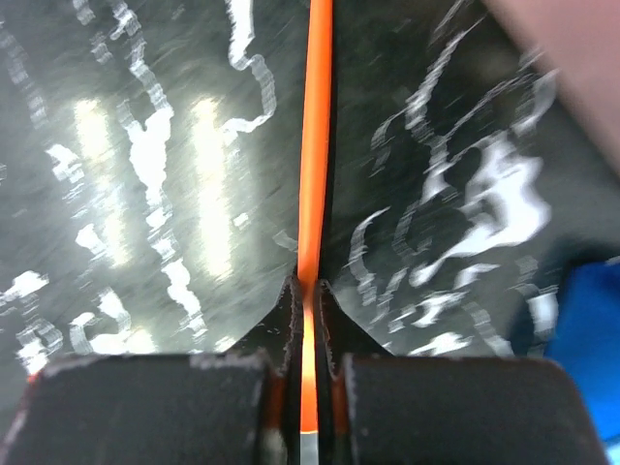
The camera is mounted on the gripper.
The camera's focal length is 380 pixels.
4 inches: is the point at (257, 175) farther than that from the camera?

Yes

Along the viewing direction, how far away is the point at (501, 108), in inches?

The point at (501, 108) sits about 4.5 inches away.

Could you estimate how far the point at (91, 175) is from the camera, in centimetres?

14.6 centimetres from the camera.

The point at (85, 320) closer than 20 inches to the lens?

Yes

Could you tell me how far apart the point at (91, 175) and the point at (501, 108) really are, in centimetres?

It comes to 14.8 centimetres.

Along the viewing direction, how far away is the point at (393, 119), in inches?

Maybe 4.7 inches.

